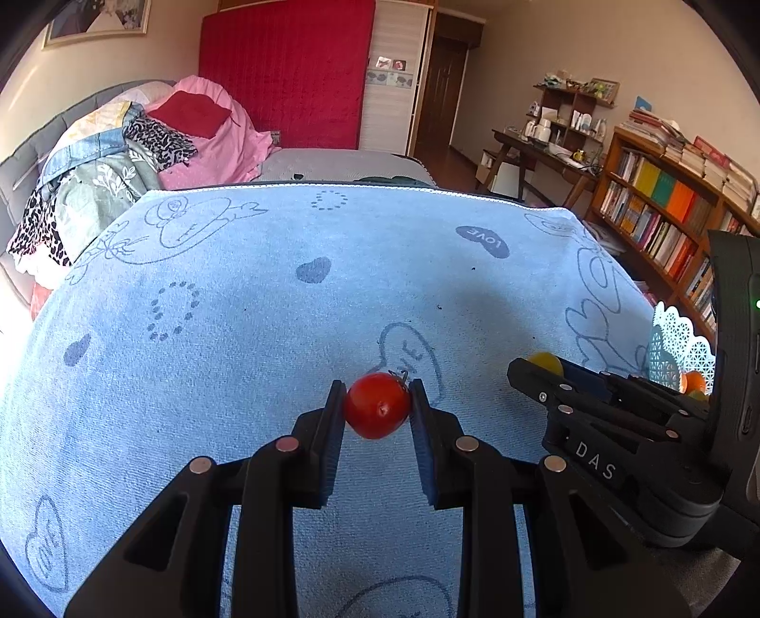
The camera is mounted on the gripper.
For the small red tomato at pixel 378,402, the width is 0.03 meters.
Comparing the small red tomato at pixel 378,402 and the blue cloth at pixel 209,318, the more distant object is the blue cloth.
